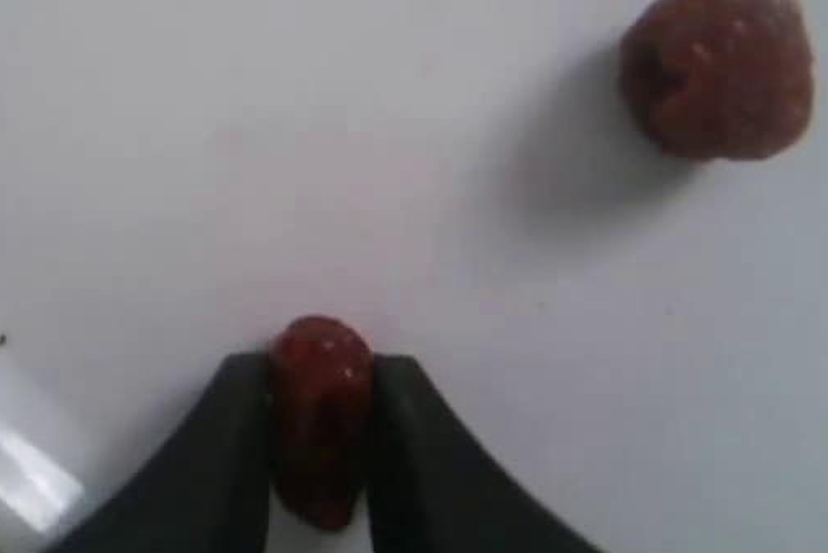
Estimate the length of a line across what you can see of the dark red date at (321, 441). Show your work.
Physical span ≈ 2.9 cm
Opposite edges: (321, 315), (321, 529)
Apparent span = 529 - 315 = 214 px
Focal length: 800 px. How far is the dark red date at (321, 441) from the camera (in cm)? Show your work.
Depth = focal length × physical span / apparent span = 800 × 2.9 / 214 = 10.8 cm
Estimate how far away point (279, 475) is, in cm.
11.1
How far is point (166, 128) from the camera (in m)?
0.125
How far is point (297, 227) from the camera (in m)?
0.126
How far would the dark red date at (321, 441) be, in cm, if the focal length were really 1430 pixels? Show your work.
Depth = focal length × physical span / apparent span = 1430 × 2.9 / 214 = 19.4 cm
